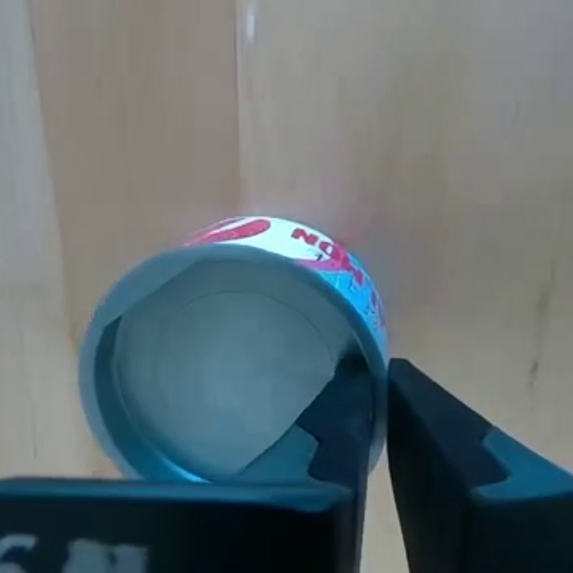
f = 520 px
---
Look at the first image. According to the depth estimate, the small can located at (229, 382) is 118 millimeters from the camera.
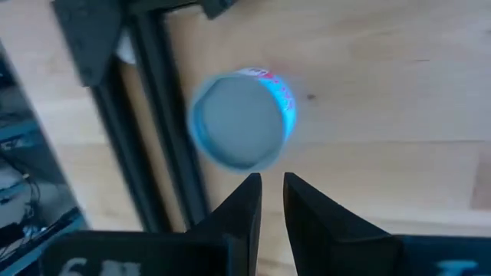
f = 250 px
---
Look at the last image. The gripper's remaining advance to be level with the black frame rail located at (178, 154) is 84 millimeters.
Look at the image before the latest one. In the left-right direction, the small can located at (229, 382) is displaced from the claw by 32 millimeters to the left.
